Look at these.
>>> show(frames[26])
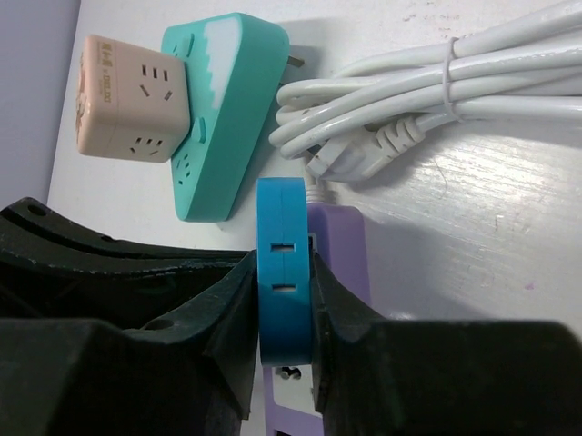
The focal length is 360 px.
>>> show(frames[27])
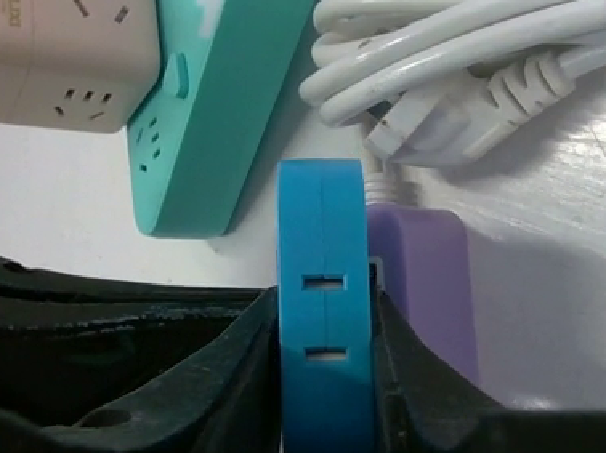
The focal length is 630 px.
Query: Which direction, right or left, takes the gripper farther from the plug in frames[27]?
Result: right
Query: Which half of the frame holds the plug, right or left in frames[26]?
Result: left
